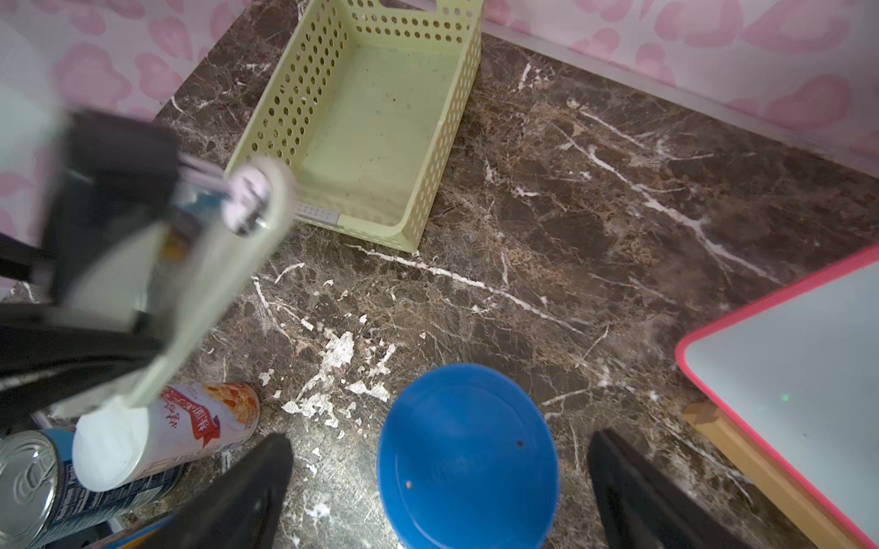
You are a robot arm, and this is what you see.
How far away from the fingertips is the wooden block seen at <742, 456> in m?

Roughly 0.260 m

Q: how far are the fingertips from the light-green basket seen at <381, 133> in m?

Roughly 0.393 m

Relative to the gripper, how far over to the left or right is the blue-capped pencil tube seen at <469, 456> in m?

Right: 0.012 m

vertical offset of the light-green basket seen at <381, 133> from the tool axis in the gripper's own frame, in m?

Up: 0.062 m

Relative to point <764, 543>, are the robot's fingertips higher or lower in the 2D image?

Higher

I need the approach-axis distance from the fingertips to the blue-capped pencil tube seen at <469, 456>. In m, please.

Roughly 0.012 m

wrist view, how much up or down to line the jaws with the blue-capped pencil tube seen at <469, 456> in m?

Down: 0.019 m

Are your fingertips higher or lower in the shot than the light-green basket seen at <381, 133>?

Lower

